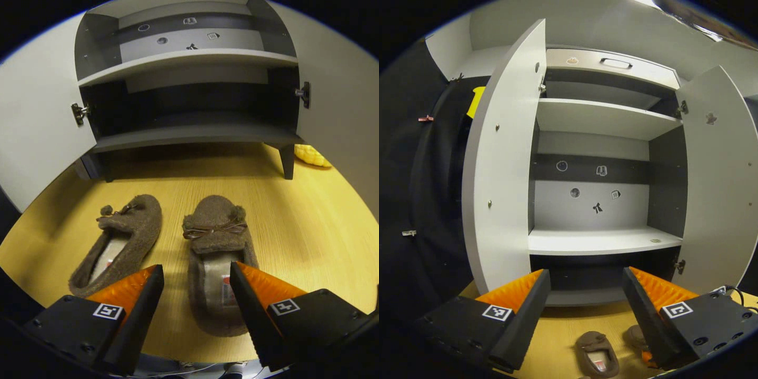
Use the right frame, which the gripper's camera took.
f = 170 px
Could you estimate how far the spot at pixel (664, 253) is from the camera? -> It's about 49.7 cm away.
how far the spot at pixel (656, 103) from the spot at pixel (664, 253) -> My estimate is 71.2 cm.
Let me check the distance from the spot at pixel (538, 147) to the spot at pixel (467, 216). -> Roughly 57.2 cm.
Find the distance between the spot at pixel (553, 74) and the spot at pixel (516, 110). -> It's about 37.5 cm.
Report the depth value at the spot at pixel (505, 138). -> Around 22.1 cm.
